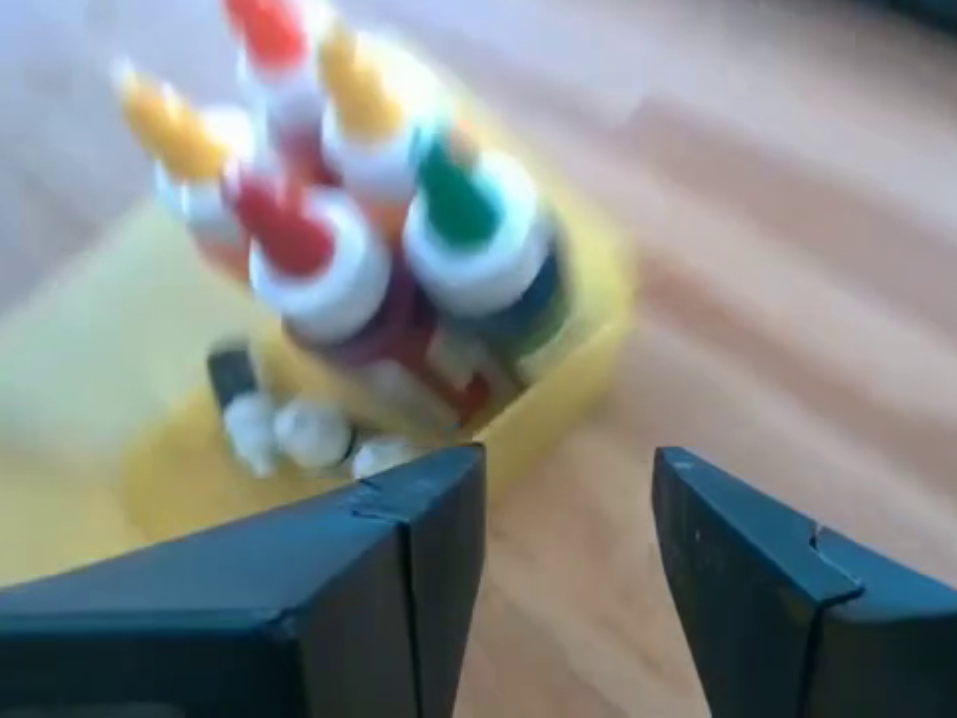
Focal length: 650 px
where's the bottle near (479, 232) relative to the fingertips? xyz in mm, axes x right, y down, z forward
(-19, -47, 36)
